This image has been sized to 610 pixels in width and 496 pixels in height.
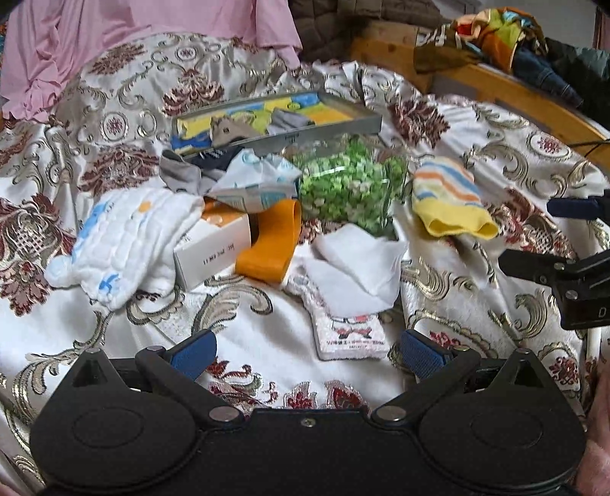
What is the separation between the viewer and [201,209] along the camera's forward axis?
0.791 ft

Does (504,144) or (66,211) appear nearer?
(66,211)

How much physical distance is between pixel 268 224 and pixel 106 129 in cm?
47.1

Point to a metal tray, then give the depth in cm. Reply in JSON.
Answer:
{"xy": [336, 127], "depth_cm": 43.1}

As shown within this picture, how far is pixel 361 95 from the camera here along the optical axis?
0.570 meters

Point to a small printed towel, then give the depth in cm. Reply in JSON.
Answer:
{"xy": [351, 336], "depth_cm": 19.8}

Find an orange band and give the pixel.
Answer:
[270, 244]

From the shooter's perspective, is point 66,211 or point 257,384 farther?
point 66,211

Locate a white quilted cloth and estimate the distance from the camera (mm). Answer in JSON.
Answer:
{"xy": [126, 244], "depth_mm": 193}

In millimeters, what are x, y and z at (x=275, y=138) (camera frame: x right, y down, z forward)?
(-51, -188, 399)

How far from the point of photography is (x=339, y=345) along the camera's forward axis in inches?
7.46

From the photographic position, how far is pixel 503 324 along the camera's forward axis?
0.692 ft

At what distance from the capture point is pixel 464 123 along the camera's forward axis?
0.414 m

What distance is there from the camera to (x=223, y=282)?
0.762 feet

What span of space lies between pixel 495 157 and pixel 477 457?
0.493 m

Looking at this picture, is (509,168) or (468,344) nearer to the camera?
(468,344)

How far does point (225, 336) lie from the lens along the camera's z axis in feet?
0.634

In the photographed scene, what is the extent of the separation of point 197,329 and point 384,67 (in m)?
0.822

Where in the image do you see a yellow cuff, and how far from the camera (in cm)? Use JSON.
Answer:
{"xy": [447, 213], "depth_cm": 28.9}

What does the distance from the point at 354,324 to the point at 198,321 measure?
0.116 metres

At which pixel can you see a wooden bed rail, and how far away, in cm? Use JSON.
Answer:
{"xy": [507, 88], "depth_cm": 41.3}

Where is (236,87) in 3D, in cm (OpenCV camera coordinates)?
(-17.9, -43.8, 59.5)

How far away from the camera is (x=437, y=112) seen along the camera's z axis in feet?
1.478
